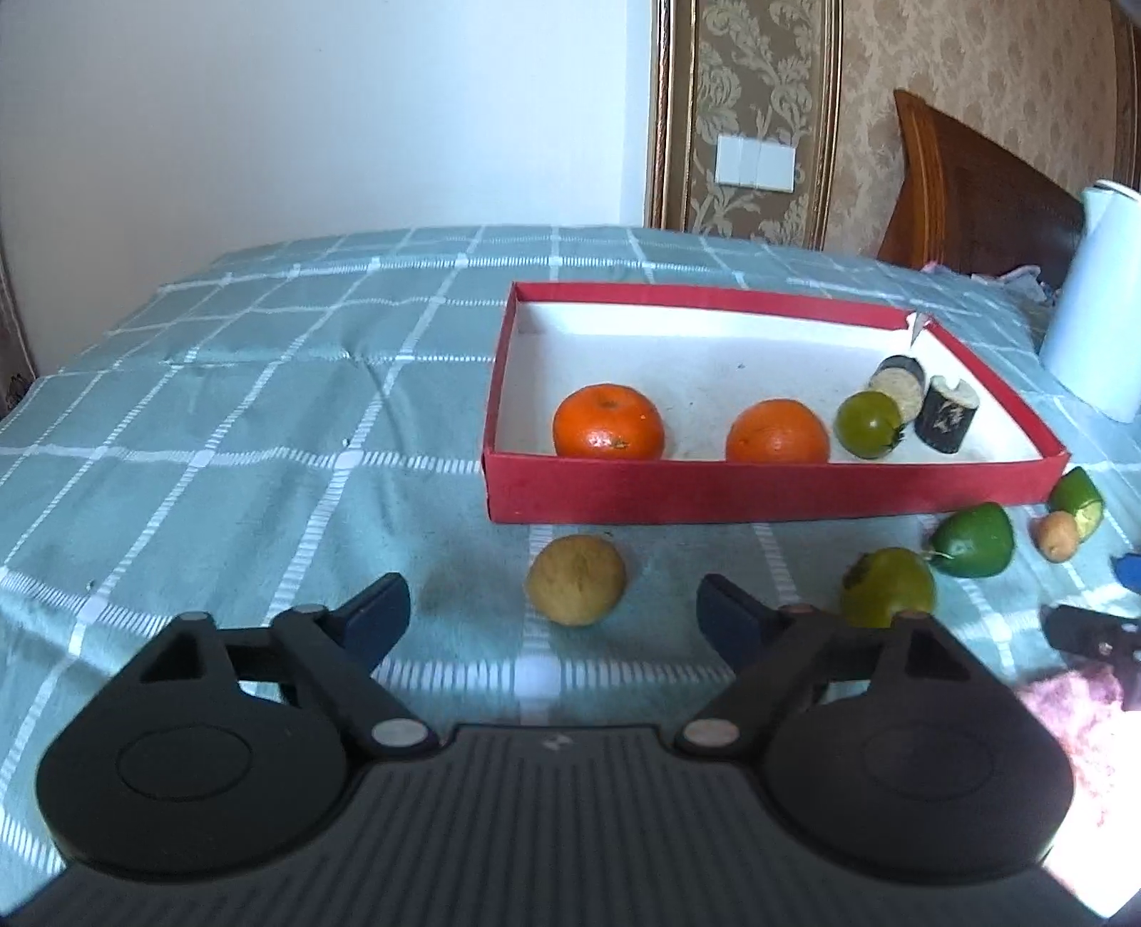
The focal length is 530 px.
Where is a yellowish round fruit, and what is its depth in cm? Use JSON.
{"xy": [576, 580], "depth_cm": 15.3}
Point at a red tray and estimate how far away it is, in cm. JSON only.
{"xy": [771, 493], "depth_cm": 19.1}
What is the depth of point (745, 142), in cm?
76.6
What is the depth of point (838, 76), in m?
0.72
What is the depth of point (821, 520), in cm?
20.4
